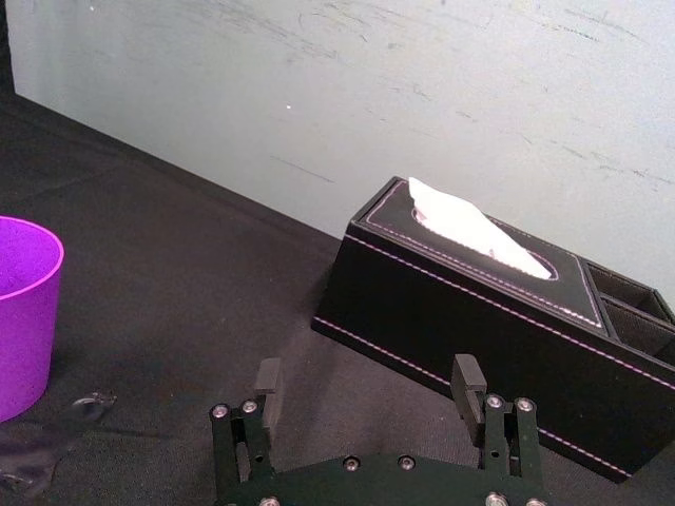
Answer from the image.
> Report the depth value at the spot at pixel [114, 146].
0.465 metres.
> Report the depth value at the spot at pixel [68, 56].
0.784 metres.
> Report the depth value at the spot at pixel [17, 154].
0.390 metres.
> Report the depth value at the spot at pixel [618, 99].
0.515 metres.
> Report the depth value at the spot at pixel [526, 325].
0.254 metres.
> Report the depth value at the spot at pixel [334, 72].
0.627 metres.
